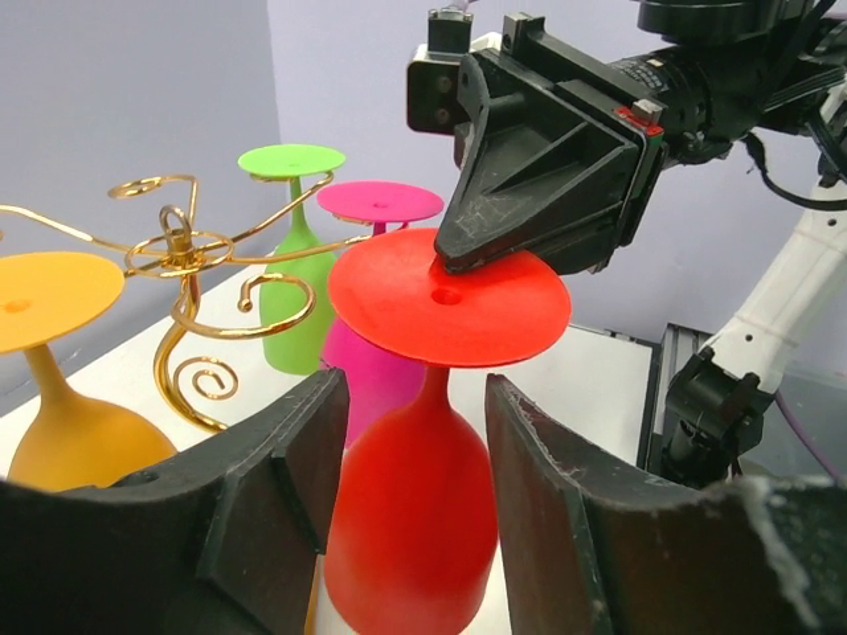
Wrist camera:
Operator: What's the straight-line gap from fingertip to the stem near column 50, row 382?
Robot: 16.9 centimeters
